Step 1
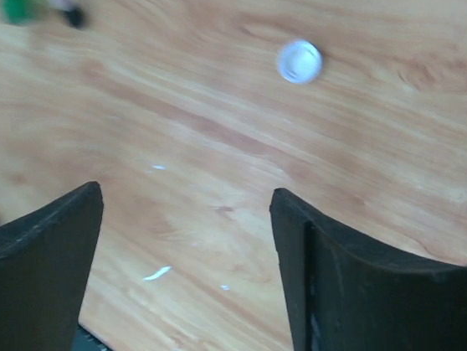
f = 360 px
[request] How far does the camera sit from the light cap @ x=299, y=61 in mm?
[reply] 272 mm
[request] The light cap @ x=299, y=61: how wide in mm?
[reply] 33 mm
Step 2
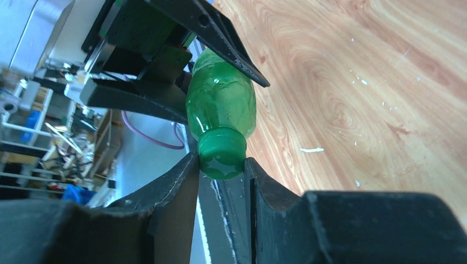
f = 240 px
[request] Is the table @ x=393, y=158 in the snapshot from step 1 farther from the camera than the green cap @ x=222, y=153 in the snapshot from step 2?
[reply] yes
